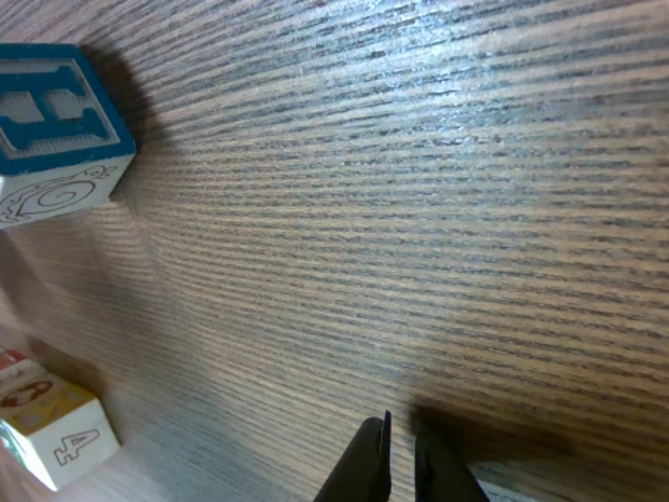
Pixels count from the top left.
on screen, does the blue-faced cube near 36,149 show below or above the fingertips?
above
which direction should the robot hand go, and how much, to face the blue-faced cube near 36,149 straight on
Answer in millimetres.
left: 79, then up: 51
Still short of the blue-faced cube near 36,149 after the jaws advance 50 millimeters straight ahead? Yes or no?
no
